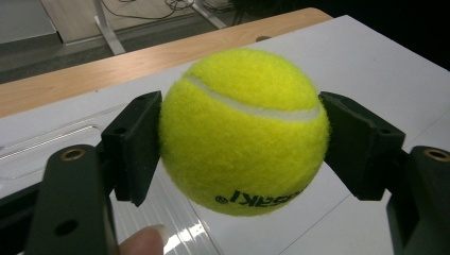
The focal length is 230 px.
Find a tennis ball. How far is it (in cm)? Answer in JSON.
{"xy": [244, 120], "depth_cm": 7.7}
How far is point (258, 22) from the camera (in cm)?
55.4
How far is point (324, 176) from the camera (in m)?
0.276
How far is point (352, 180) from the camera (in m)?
0.088
